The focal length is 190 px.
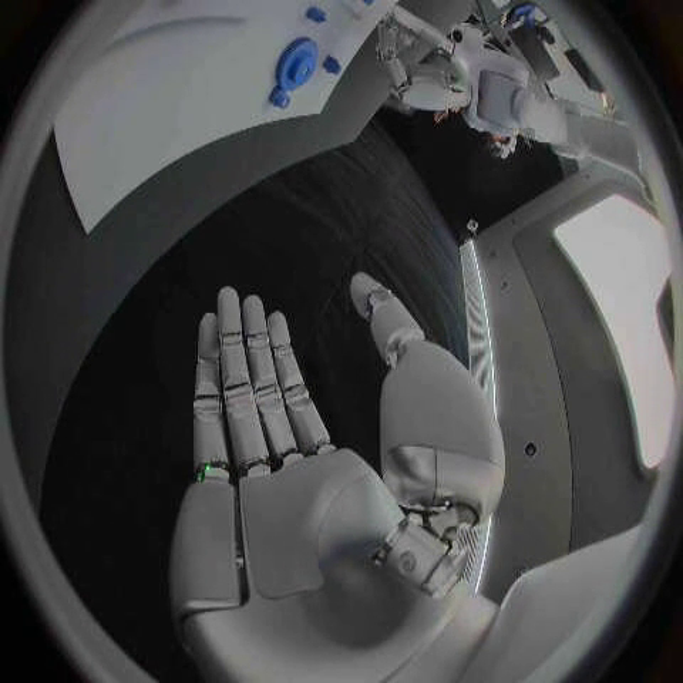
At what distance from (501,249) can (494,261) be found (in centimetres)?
15.9

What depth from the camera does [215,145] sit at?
15.6 centimetres

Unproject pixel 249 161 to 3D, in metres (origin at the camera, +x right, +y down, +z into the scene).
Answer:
(-0.140, -0.233, 0.241)

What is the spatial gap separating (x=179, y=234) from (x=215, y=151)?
11.1 centimetres

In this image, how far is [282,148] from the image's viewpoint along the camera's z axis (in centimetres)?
29.2

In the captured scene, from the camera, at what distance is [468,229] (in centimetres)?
225.2

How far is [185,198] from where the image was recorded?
0.569 ft

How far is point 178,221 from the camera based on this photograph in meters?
0.189

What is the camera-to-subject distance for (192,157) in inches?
5.43

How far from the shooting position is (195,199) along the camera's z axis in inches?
7.63

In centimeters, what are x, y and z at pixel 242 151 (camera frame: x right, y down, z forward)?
(-13.5, -22.0, 20.7)

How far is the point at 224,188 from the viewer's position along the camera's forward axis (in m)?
0.236

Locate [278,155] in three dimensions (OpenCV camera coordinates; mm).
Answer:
(-114, -292, 301)

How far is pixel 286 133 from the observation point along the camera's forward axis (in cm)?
25.9
